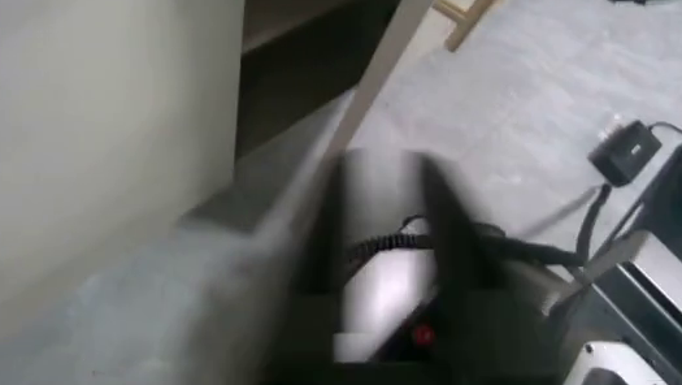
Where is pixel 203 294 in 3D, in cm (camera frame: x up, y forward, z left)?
(-16.6, 69.8, 22.5)

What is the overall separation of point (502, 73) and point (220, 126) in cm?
78.8

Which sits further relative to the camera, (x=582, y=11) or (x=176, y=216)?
(x=582, y=11)

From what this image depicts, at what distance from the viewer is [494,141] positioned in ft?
3.213

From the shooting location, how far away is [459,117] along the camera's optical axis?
0.965 m

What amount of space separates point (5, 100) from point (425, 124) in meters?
0.788

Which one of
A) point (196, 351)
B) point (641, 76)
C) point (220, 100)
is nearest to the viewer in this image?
point (220, 100)

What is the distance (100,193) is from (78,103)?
0.169 m

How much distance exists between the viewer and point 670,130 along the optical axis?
1192 mm

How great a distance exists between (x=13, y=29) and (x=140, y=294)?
527 mm

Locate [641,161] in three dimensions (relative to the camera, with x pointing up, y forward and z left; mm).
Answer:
(77, 1033, -757)

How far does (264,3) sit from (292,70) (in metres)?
0.277

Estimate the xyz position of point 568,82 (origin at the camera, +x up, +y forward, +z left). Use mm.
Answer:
(299, 1117, -617)

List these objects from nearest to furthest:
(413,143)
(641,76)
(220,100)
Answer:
1. (220,100)
2. (413,143)
3. (641,76)

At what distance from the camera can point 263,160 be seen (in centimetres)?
80.7

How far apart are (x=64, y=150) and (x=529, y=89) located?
103.5 centimetres

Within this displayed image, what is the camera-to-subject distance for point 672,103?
1.250 m

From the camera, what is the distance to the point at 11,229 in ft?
1.255

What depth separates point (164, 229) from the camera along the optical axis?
2.322ft

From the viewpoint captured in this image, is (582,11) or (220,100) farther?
(582,11)

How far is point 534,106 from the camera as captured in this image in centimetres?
105.2

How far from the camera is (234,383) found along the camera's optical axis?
670 mm

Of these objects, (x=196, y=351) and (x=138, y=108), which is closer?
(x=138, y=108)
